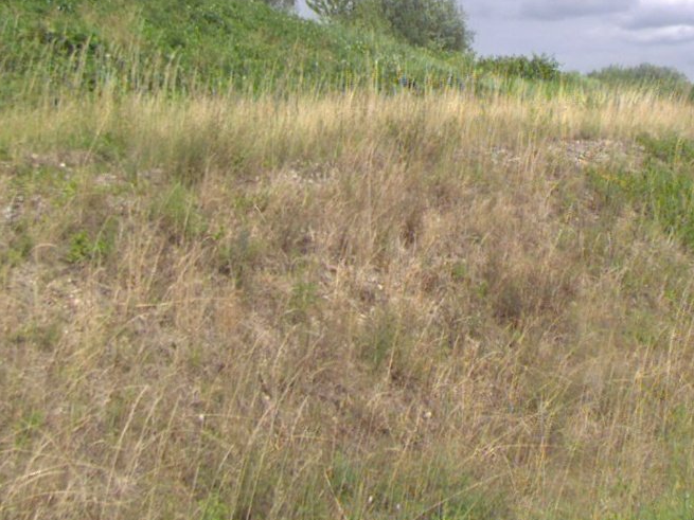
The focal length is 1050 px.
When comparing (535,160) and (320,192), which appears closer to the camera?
(320,192)

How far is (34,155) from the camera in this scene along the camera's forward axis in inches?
318

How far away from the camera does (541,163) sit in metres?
10.6

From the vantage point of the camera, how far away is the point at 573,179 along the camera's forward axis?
1044 cm

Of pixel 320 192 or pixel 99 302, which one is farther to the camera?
pixel 320 192

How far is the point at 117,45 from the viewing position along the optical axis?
596 inches

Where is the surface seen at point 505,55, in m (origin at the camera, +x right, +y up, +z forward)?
(6.84, 8.43, 44.32)

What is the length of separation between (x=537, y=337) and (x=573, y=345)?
12.3 inches

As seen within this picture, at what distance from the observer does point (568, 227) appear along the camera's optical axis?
31.5 feet

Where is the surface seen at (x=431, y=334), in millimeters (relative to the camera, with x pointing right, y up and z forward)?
(609, -506, 7540)

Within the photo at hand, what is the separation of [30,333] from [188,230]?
1514mm

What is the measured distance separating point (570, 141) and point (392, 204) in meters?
4.04

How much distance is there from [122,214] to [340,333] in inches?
66.9

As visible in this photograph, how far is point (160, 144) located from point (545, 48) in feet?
123

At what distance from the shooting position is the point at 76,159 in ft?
26.6

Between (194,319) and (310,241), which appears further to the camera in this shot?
(310,241)

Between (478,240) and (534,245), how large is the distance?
2.50 feet

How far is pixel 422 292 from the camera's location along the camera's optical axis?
7837 millimetres

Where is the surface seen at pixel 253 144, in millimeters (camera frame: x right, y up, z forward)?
(-792, 953, 8939)

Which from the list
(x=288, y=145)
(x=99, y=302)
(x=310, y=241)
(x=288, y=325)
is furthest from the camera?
(x=288, y=145)

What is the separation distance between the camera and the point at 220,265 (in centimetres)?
719

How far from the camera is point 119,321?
20.9ft

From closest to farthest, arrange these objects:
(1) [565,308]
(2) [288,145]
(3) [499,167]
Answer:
(1) [565,308] → (2) [288,145] → (3) [499,167]
